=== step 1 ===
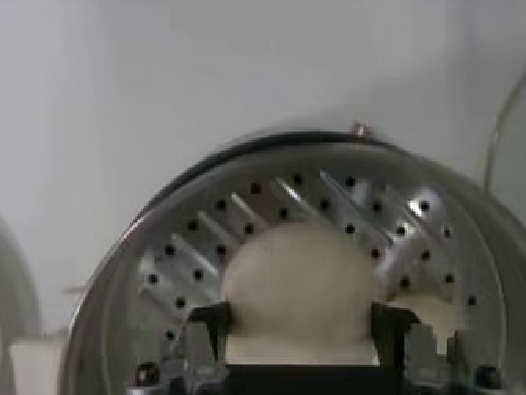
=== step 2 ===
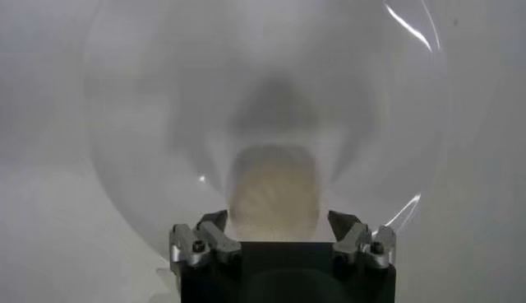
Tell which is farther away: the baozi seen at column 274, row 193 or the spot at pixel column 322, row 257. I'd go with the baozi seen at column 274, row 193.
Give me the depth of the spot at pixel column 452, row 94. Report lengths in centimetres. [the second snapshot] Maybe 27.2 centimeters.
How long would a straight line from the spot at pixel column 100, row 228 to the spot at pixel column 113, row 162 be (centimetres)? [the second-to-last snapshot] Around 6.3 centimeters.
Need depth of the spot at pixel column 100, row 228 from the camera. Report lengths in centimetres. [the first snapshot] That's 48.6 centimeters.
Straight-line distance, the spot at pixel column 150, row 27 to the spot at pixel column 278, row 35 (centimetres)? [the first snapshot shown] Just about 11.4 centimeters.
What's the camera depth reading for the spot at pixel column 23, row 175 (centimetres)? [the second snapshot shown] 23.5 centimeters.
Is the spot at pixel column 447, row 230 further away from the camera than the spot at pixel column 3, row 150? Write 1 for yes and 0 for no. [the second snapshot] 1
